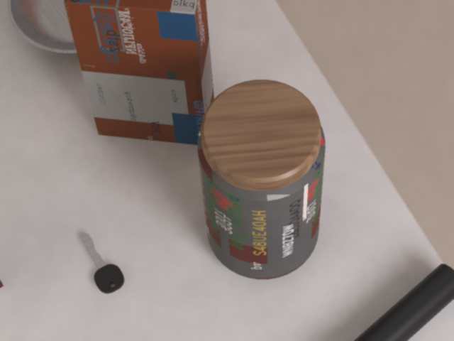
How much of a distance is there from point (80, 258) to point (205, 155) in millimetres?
170

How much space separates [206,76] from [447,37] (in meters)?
1.172

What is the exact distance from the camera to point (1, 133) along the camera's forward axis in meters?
0.897

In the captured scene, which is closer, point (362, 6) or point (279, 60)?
point (279, 60)

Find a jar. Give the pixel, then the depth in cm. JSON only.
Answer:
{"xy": [262, 177], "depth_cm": 70.0}

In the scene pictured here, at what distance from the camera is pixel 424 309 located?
31.01 inches

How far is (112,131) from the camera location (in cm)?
88.5

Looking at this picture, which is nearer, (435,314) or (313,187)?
(313,187)

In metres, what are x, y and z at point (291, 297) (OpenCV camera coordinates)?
(0.046, 0.091, 0.821)

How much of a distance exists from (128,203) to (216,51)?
0.501ft

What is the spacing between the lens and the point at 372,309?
2.672 ft

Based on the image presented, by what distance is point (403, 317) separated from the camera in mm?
783

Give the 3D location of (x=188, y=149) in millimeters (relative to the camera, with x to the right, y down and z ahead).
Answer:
(-30, -16, 884)

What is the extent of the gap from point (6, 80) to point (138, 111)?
0.135 meters

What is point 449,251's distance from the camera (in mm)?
1731

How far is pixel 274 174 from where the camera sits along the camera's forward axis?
70.1cm

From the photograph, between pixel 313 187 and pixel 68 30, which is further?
pixel 68 30

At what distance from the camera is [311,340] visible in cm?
80.5
